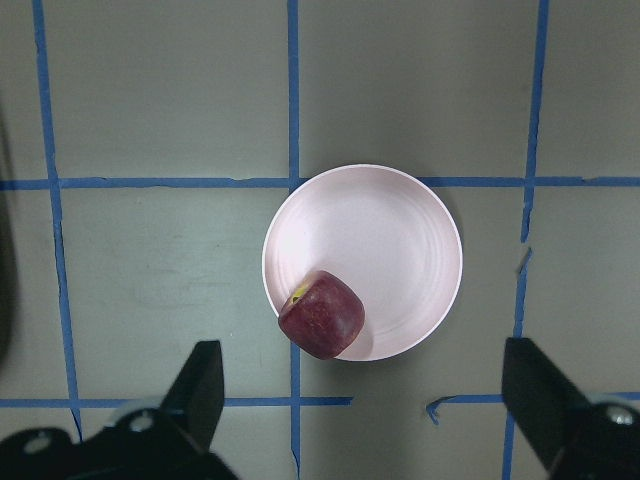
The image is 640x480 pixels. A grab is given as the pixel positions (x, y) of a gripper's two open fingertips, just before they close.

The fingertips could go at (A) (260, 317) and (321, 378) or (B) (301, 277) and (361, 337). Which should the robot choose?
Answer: B

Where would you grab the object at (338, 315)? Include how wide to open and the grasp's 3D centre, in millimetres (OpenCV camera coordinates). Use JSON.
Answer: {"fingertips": [[290, 285], [356, 344]], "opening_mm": 85, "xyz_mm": [-4, 73, 441]}

